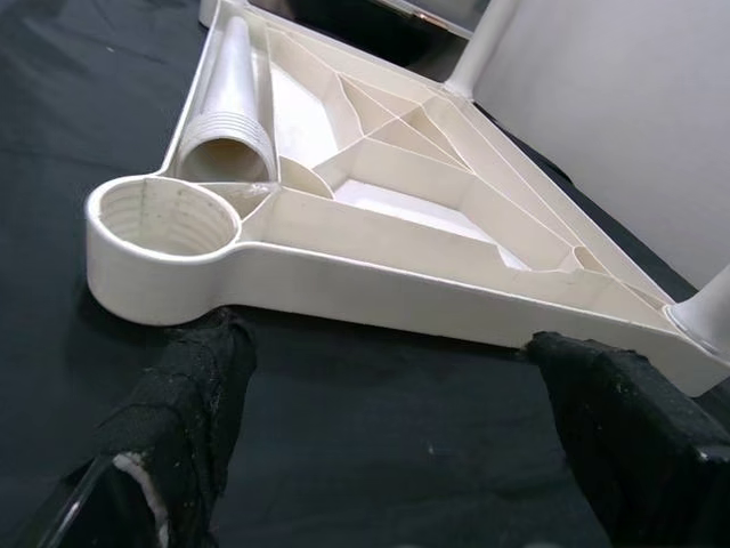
Pixel [715, 380] and the empty socket near [165, 217]: which of them is farther from the lens?
pixel [715, 380]
What depth would a depth sensor at the camera report for pixel [286, 191], in cm? A rough figure will do.
21
Next: pixel [64, 117] or pixel [58, 42], which is closer to the camera?
pixel [64, 117]
Order pixel [24, 119] and pixel [635, 499] by distance to the camera: which is closest?
pixel [635, 499]
What's the distance to pixel [177, 369] from the camera position, in cm? A rough figure will do.
7
distance from pixel [715, 380] to the empty socket near [165, 217], in cm? A rough figure will do.
33
